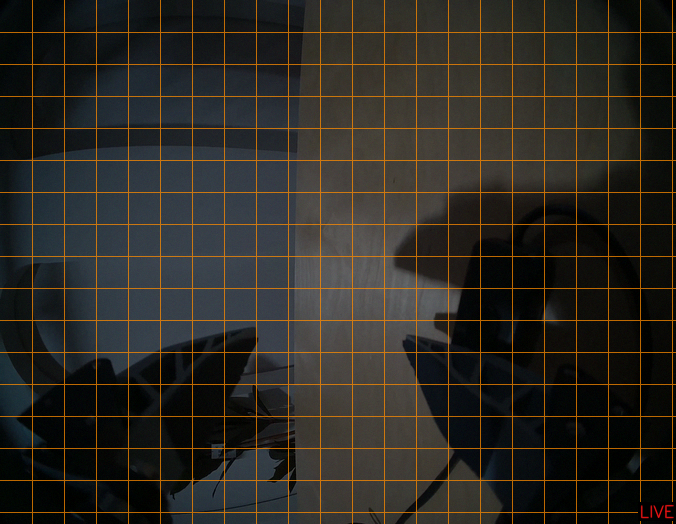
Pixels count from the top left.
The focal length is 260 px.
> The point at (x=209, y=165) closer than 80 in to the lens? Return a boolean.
True
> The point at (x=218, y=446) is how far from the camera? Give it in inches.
About 46.8 in.
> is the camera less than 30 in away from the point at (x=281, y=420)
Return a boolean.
False
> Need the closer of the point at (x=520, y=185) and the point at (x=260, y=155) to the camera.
I'd say the point at (x=520, y=185).
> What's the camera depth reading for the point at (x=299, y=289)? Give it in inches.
Looks like 14.3 in.
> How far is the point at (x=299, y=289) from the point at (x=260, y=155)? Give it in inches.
Around 41.2 in.
